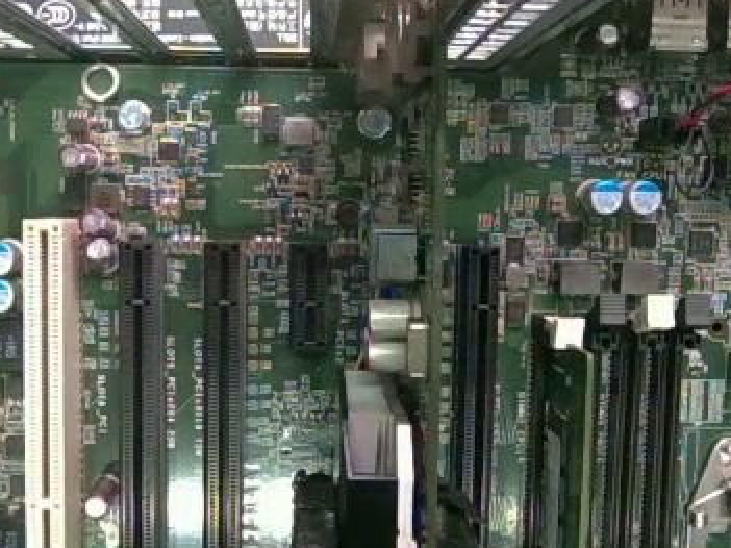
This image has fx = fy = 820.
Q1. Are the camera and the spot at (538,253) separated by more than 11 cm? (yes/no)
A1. yes

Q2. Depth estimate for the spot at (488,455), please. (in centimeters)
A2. 20.7

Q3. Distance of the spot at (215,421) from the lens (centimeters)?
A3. 20.4

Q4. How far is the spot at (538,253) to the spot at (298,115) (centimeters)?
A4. 6.8

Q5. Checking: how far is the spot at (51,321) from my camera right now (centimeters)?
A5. 19.0

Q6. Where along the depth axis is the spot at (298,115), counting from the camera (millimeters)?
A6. 200

